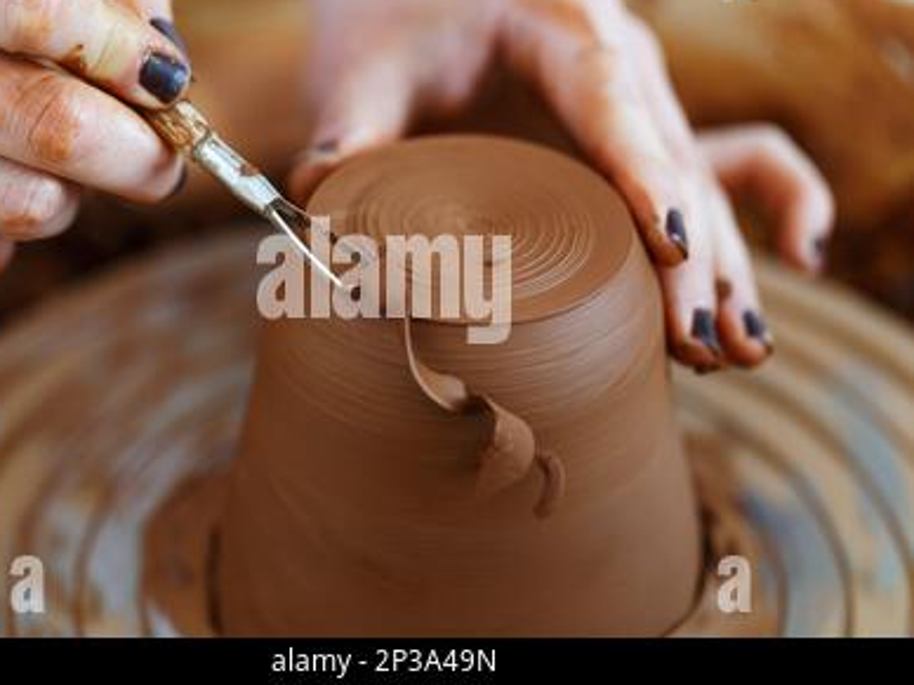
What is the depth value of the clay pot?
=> 46.2 centimeters
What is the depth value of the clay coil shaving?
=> 44.7 centimeters
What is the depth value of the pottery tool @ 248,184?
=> 45.8 centimeters
